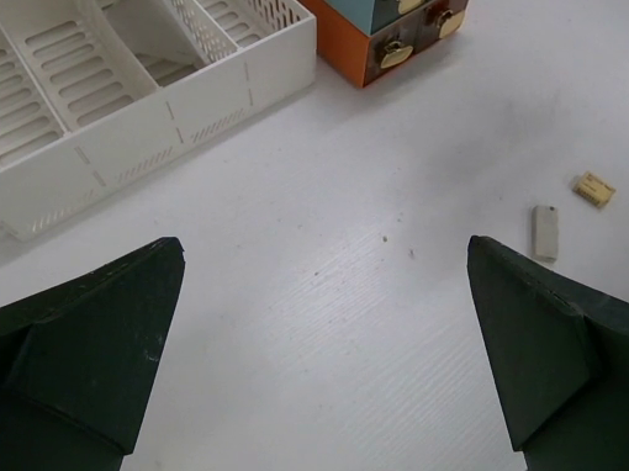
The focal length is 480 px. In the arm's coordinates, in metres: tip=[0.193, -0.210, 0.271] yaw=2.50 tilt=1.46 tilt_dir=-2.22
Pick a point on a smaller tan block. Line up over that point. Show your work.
Smaller tan block: at (593, 188)
Going straight down, the gripper lands at: (317, 400)
Offset right in the image ≈ 0.265 m
Offset up in the image ≈ 0.192 m
Image right, in the arm's axes = (cos(yaw), sin(yaw)) = (cos(2.50), sin(2.50)) = (-0.801, 0.598)
Image up, in the arm's axes = (-sin(yaw), cos(yaw)) = (-0.598, -0.801)
Move = offset right × image right + offset up × image up = 0.265 × (-0.801, 0.598) + 0.192 × (-0.598, -0.801) = (-0.327, 0.005) m
New position = tip + move = (0.193, -0.210) + (-0.327, 0.005) = (-0.134, -0.205) m
Length of the move = √((-0.327)² + 0.005²) = 0.327 m
Lined up before moving (within 0.02 m)? 0.327 ≥ 0.02, so no
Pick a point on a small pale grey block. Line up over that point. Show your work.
Small pale grey block: at (544, 232)
Going straight down, the gripper lands at: (317, 400)
Offset right in the image ≈ 0.207 m
Offset up in the image ≈ 0.145 m
Image right, in the arm's axes = (cos(yaw), sin(yaw)) = (cos(2.50), sin(2.50)) = (-0.801, 0.598)
Image up, in the arm's axes = (-sin(yaw), cos(yaw)) = (-0.598, -0.801)
Move = offset right × image right + offset up × image up = 0.207 × (-0.801, 0.598) + 0.145 × (-0.598, -0.801) = (-0.253, 0.008) m
New position = tip + move = (0.193, -0.210) + (-0.253, 0.008) = (-0.060, -0.202) m
Length of the move = √((-0.253)² + 0.008²) = 0.253 m
Lined up before moving (within 0.02 m)? 0.253 ≥ 0.02, so no
